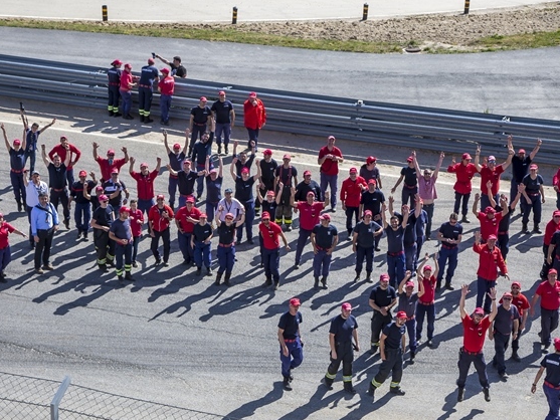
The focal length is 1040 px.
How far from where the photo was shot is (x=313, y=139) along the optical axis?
23.9 m

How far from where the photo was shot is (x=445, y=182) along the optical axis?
72.3ft

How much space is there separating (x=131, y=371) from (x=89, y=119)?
10.8 meters

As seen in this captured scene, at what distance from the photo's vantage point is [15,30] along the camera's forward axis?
97.5ft

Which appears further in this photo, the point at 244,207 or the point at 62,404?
the point at 244,207

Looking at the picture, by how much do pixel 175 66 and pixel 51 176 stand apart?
20.3ft

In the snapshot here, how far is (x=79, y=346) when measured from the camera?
15.6 metres

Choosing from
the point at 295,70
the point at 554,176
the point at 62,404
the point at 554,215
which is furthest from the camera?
the point at 295,70

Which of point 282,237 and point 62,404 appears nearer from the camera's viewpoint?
point 62,404

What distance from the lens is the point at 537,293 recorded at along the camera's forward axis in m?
15.6

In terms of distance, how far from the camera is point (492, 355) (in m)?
15.7

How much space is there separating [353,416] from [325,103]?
10.9 metres

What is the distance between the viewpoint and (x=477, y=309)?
14008mm

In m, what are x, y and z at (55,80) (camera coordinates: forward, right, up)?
(25.09, -5.31, 3.06)

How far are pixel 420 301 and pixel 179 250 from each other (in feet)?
16.7

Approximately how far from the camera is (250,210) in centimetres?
1917

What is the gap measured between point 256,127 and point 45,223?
627 centimetres

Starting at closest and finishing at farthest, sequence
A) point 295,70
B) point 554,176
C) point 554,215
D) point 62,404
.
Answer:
point 62,404 < point 554,215 < point 554,176 < point 295,70

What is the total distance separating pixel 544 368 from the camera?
1370 centimetres

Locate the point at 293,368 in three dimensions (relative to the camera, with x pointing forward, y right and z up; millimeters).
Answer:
(14941, 188, -2274)

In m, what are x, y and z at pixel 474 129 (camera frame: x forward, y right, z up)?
(22.78, 4.26, 1.78)

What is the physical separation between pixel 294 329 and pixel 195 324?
2.34m

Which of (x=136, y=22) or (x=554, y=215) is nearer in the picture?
(x=554, y=215)
